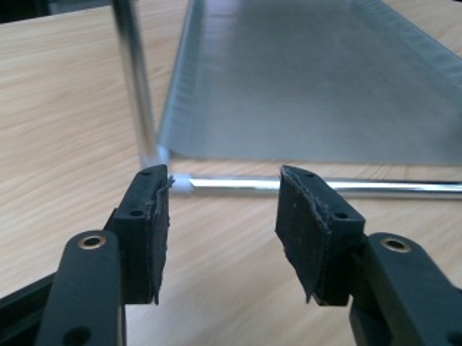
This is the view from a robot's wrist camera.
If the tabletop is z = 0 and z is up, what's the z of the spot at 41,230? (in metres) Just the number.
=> 0.000
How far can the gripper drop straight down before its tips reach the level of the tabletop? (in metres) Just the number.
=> 0.052
